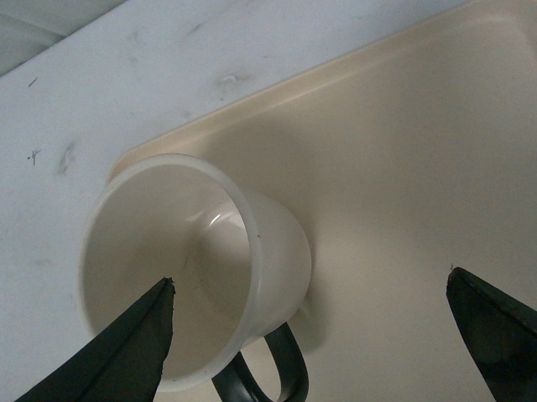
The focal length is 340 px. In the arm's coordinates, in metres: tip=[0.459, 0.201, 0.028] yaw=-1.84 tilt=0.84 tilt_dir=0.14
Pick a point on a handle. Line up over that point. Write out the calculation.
Handle: pixel (236, 385)
Where the gripper would land: (351, 281)
Error right in the image: about -0.033 m
Error up in the image: about -0.040 m
Image right, in the arm's axes = (cos(yaw), sin(yaw)) = (cos(-1.84), sin(-1.84)) = (-0.266, -0.964)
Image up, in the arm's axes = (-sin(yaw), cos(yaw)) = (0.964, -0.266)
Move = error right * image right + error up * image up = -0.033 * (-0.266, -0.964) + (-0.040) * (0.964, -0.266) = (-0.030, 0.042) m
New position = tip + move = (0.459, 0.201) + (-0.030, 0.042) = (0.429, 0.243) m
Distance to move = sqrt((-0.030)^2 + 0.042^2) = 0.052 m
Lined up already (within 0.02 m)? 0.052 >= 0.02, so no
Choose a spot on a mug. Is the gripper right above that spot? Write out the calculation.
Mug: pixel (172, 218)
Where the gripper would land: (351, 281)
Error right in the image: about -0.102 m
Error up in the image: about 0.036 m
Image right, in the arm's axes = (cos(yaw), sin(yaw)) = (cos(-1.84), sin(-1.84)) = (-0.266, -0.964)
Image up, in the arm's axes = (-sin(yaw), cos(yaw)) = (0.964, -0.266)
Move = error right * image right + error up * image up = -0.102 * (-0.266, -0.964) + 0.036 * (0.964, -0.266) = (0.062, 0.089) m
New position = tip + move = (0.459, 0.201) + (0.062, 0.089) = (0.521, 0.290) m
Distance to move = sqrt(0.062^2 + 0.089^2) = 0.108 m
Lined up (within 0.02 m)? 0.108 >= 0.02, so no
